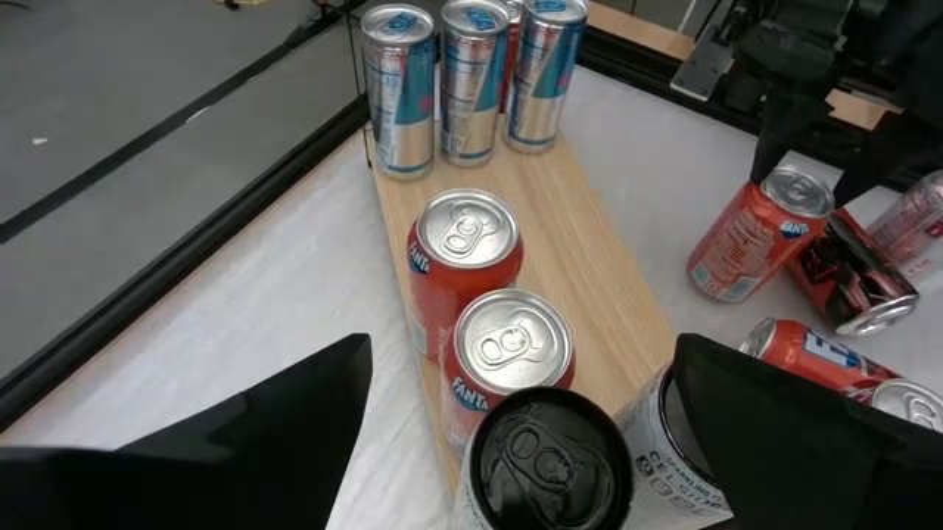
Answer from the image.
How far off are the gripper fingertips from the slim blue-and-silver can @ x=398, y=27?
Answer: Around 30cm
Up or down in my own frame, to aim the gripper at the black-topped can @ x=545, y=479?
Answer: Down
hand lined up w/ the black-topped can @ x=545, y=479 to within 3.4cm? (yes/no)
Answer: No
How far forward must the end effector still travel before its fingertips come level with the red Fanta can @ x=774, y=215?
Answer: Around 25cm
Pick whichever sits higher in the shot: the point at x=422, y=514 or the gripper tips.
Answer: The gripper tips
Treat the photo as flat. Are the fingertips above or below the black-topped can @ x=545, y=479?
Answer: Above
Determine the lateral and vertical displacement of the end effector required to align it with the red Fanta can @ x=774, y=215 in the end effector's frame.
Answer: Right 21cm and down 3cm
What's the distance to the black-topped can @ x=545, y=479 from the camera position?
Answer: Around 15cm
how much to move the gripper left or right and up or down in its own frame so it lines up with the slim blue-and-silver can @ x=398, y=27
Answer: Left 7cm and up 10cm
